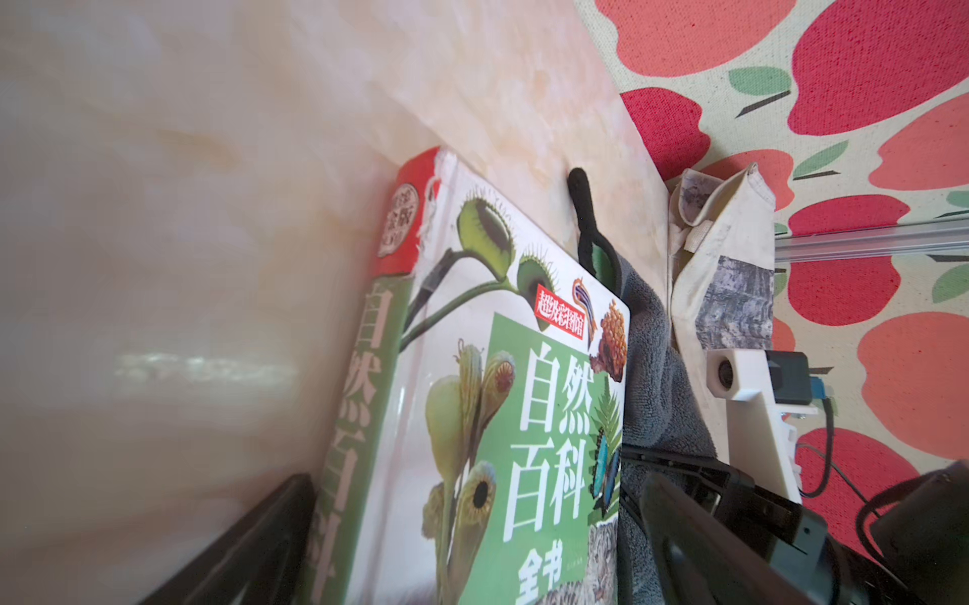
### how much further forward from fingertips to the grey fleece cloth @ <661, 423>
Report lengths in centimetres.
9.3 cm

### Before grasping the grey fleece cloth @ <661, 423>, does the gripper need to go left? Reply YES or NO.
NO

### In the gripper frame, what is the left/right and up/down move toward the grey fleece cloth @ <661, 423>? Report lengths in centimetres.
11.5 cm right / 7.4 cm down

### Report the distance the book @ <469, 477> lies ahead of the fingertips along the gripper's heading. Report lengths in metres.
0.009 m

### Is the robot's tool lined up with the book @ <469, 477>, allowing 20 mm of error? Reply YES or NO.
YES

